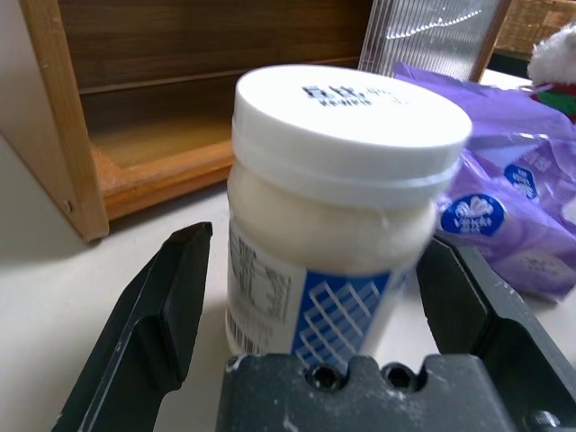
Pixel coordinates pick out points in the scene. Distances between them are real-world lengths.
Prompt: Distance between the point at (501, 204) and the point at (515, 332) please
Response: 4.0 inches

Prompt: Estimate depth: the point at (142, 315).
Response: 2.7 inches

Prompt: Does the point at (89, 219) lie farther from the camera than the point at (515, 332)? Answer yes or no.
Response: yes

